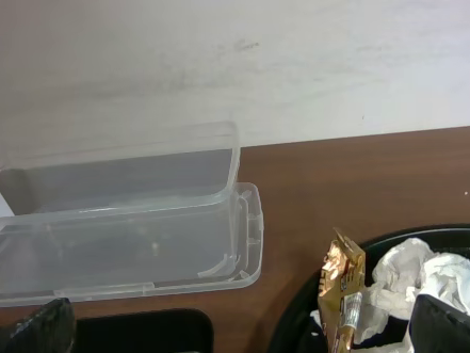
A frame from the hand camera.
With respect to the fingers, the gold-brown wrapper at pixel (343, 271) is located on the right.
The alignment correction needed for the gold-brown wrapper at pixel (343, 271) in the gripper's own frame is 8 cm to the right and 11 cm down.
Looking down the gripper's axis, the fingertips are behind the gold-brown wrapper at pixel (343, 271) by 15 cm.
